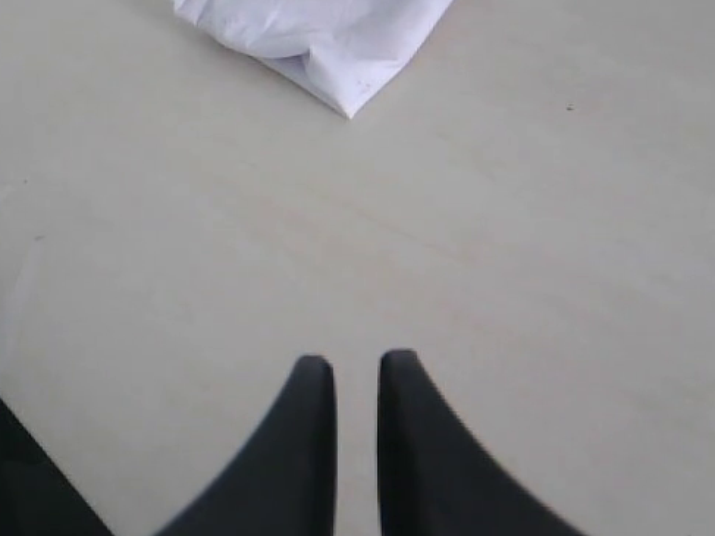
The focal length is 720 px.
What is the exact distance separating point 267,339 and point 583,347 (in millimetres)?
187

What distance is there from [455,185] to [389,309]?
0.320 ft

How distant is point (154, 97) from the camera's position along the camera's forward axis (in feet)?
1.99

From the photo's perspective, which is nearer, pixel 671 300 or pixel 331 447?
pixel 331 447

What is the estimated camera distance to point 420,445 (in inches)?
3.49

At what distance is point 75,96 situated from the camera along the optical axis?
2.084 ft

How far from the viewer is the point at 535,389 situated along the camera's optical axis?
397 millimetres

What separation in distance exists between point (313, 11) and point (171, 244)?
222mm

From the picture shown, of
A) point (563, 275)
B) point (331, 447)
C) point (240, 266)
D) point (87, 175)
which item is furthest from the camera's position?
point (87, 175)

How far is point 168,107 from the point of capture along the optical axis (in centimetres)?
59.6

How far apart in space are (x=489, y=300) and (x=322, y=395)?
0.34 metres

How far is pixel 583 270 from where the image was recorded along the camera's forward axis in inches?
16.68

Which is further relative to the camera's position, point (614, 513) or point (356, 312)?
point (356, 312)

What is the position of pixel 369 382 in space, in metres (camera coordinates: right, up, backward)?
(0.007, -0.066, -0.424)

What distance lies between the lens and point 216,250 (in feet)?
1.65

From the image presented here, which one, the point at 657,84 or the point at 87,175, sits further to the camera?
the point at 87,175

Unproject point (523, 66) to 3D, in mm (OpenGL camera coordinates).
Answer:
(120, 145, -515)

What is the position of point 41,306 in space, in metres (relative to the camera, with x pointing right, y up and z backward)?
(-0.225, -0.027, -0.520)

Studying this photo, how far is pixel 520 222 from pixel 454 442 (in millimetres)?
376

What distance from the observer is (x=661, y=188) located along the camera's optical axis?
1.434 feet

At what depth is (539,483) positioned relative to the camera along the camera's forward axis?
1.225 feet

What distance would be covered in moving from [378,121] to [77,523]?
0.32m

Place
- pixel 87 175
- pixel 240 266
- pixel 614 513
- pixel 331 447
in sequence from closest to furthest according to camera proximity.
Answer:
1. pixel 331 447
2. pixel 614 513
3. pixel 240 266
4. pixel 87 175
